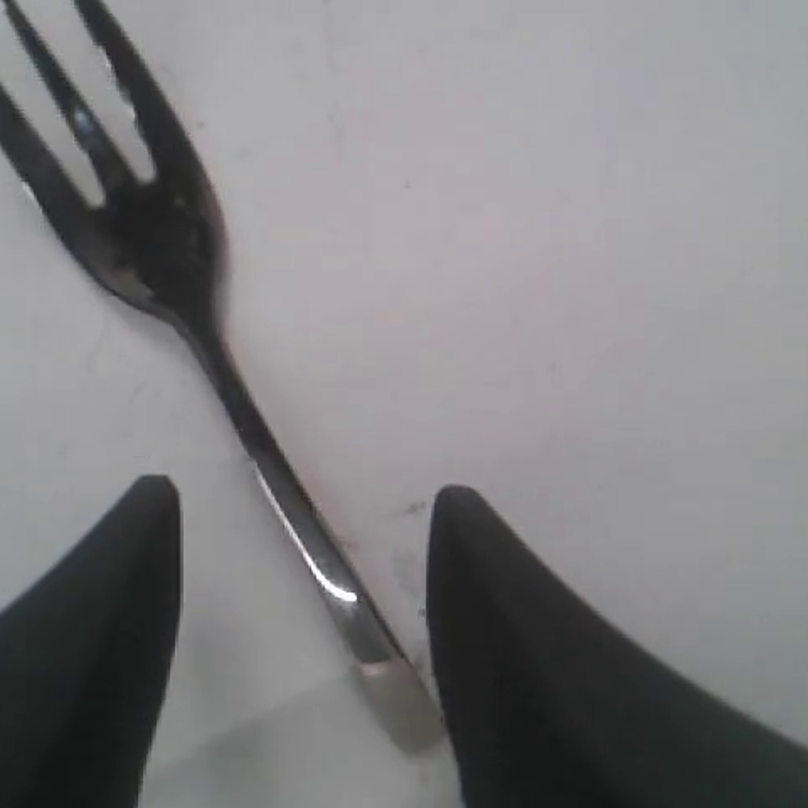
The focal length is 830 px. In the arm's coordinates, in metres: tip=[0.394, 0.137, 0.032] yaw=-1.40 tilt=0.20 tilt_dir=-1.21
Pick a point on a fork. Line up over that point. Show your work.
Fork: pixel (162, 234)
Spot straight below the gripper: (288, 506)
Gap right in the image ≈ -0.019 m
Gap up in the image ≈ 0.046 m
Image right, in the arm's axes = (cos(yaw), sin(yaw)) = (cos(-1.40), sin(-1.40)) = (0.170, -0.985)
Image up, in the arm's axes = (-sin(yaw), cos(yaw)) = (0.985, 0.170)
Move = gap right × image right + gap up × image up = -0.019 × (0.170, -0.985) + 0.046 × (0.985, 0.170) = (0.042, 0.027) m
Goal = tip + move = (0.394, 0.137) + (0.042, 0.027) = (0.436, 0.164) m
Length of the move = √(0.042² + 0.027²) = 0.050 m
Already lined up (within 0.02 m)? 0.050 ≥ 0.02, so no
